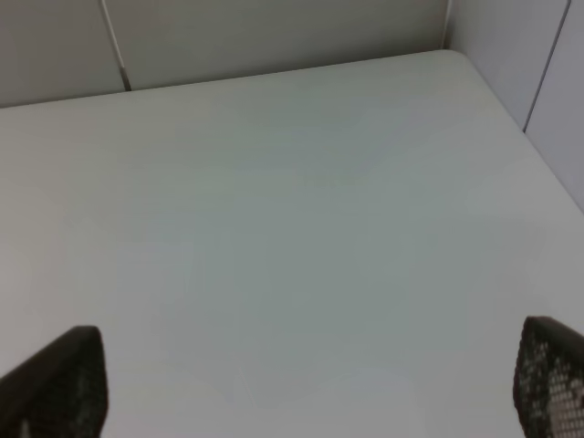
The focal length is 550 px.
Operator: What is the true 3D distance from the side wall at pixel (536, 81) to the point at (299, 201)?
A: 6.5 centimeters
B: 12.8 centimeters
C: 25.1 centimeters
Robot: C
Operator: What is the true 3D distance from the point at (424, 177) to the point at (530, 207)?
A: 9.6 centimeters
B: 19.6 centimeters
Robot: A
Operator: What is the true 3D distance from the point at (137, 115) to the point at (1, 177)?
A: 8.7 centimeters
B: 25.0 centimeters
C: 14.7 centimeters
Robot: C
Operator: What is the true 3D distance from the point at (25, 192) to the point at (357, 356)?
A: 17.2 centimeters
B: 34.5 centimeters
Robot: B
